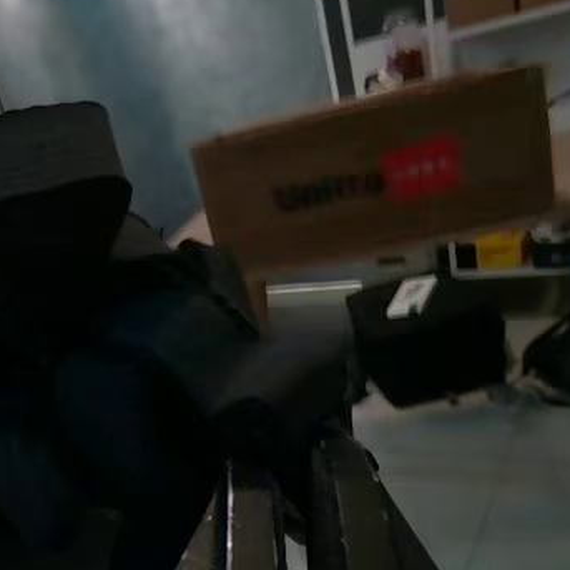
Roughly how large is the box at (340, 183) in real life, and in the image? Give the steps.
Physical size: about 46.0 cm
Edge pixels: (209, 216), (549, 133)
Size in the image = sqrt((549 - 209)^2 + (216 - 133)^2) = 350 px
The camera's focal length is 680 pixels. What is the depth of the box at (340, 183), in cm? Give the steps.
Distance from the camera = focal length * physical size / size in the image = 680 * 46.0 / 350 = 89.4 cm
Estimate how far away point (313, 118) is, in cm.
89.5
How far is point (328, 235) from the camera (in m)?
0.944
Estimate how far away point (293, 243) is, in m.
0.954
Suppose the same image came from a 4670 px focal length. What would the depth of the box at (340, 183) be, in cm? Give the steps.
Distance from the camera = focal length * physical size / size in the image = 4670 * 46.0 / 350 = 613.8 cm
